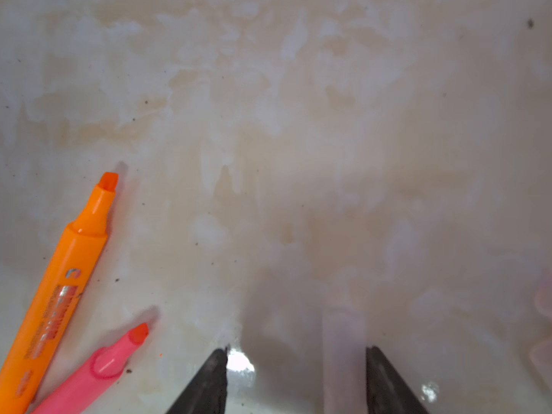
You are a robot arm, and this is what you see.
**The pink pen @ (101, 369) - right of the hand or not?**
No.

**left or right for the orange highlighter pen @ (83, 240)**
Horizontally, the orange highlighter pen @ (83, 240) is offset from the gripper to the left.

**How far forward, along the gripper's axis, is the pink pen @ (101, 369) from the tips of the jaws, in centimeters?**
For the fingertips to be even with the pink pen @ (101, 369), the arm must advance 0.8 cm.

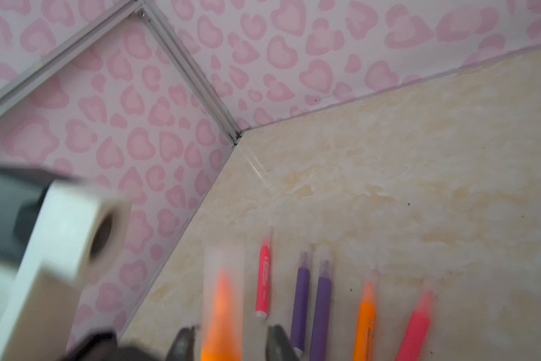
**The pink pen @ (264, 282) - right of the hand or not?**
Yes.

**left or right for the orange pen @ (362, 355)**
Horizontally, the orange pen @ (362, 355) is offset from the gripper to the right.

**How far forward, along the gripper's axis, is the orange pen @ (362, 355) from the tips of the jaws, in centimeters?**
For the fingertips to be even with the orange pen @ (362, 355), the arm must advance 11.7 cm.

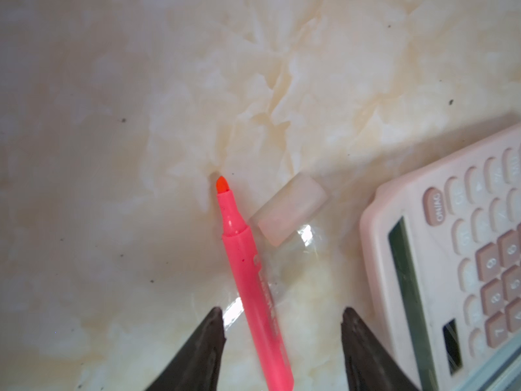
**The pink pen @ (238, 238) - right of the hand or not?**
No.

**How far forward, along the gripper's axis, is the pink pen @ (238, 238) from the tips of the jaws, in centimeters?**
For the fingertips to be even with the pink pen @ (238, 238), the arm must advance 2.6 cm.

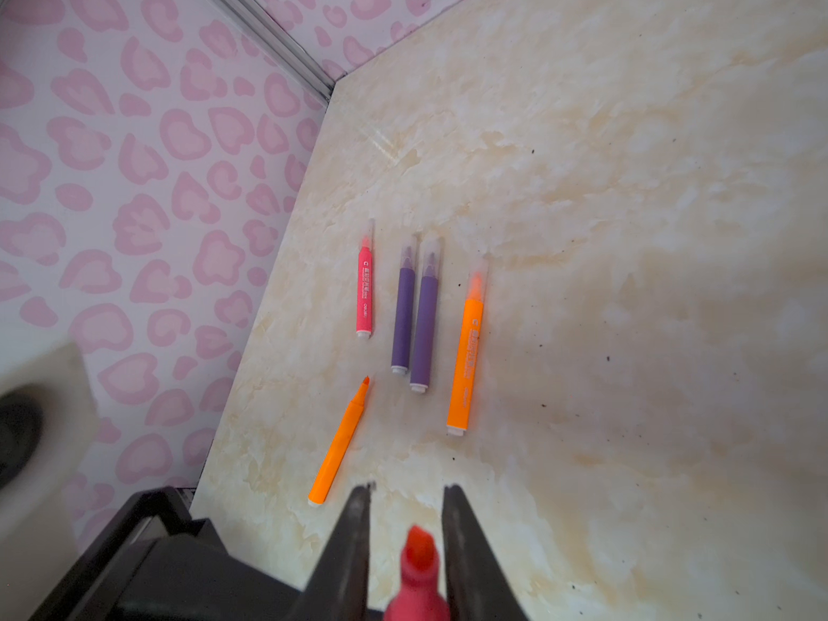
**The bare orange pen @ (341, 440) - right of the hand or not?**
No.

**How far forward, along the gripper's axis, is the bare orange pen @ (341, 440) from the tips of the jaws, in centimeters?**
For the fingertips to be even with the bare orange pen @ (341, 440), the arm must advance 18.9 cm.

